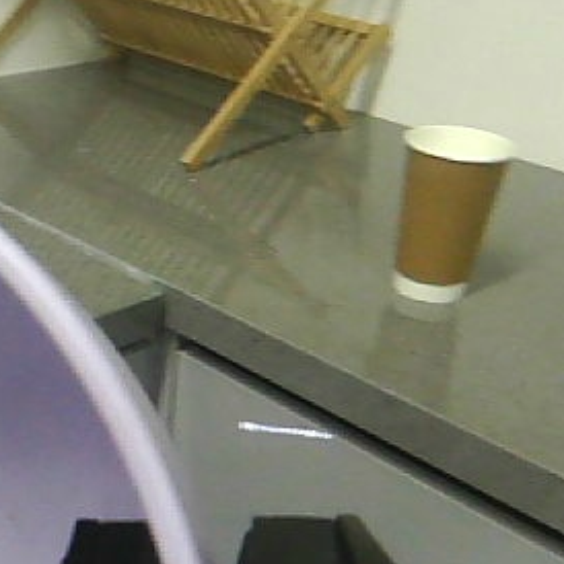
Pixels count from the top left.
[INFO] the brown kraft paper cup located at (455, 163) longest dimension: 5.7 in
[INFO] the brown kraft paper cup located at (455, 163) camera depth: 31.0 in
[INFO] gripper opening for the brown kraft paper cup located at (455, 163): 2.7 in
